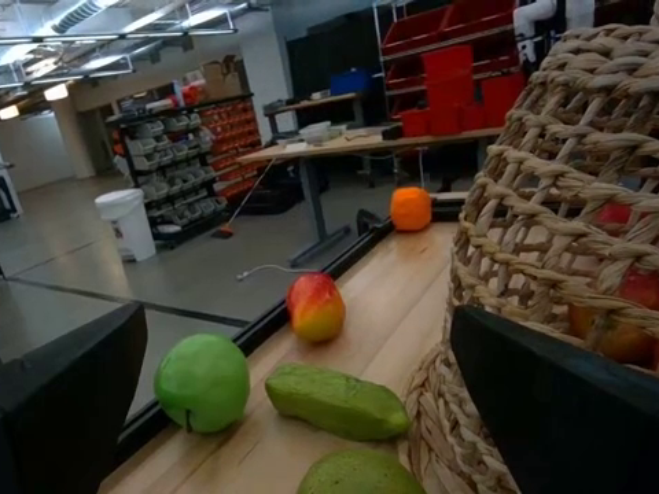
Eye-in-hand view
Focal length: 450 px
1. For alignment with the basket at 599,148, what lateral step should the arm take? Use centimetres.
right 12.8 cm
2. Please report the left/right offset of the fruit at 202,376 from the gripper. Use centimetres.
left 6.5 cm
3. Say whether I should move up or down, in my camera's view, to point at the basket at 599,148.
up
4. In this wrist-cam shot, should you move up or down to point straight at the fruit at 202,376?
down
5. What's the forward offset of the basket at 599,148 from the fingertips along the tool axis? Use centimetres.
9.1 cm
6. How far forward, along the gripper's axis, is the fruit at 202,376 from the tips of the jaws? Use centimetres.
20.9 cm
